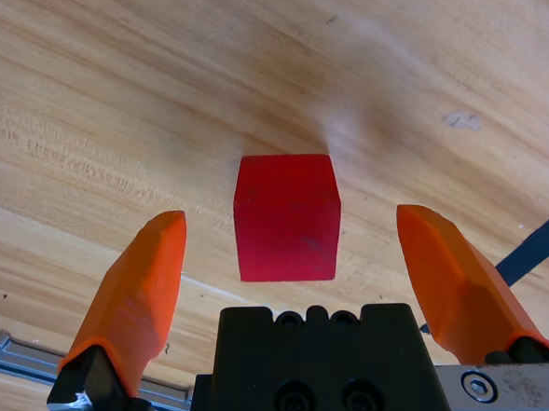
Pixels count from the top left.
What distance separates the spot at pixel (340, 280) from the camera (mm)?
212 millimetres.
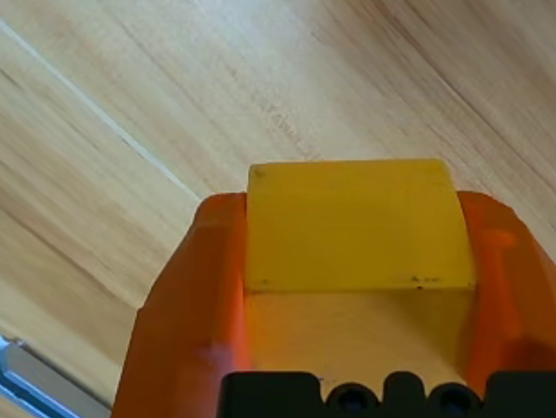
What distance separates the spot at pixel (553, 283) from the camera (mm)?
111 millimetres.
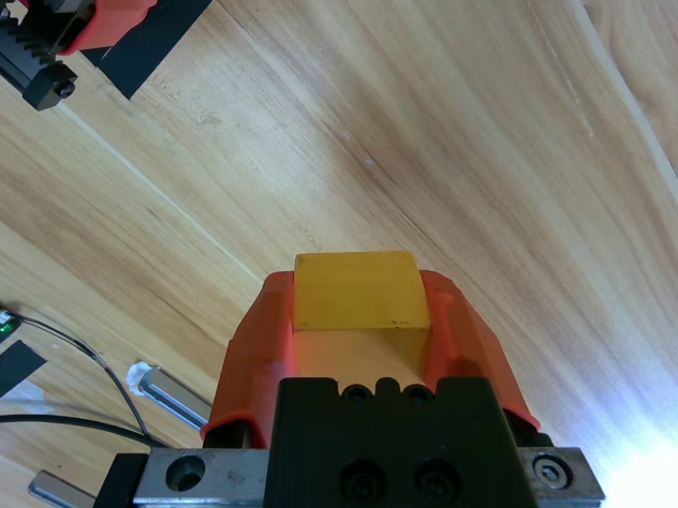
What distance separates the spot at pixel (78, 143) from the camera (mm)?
228 millimetres.
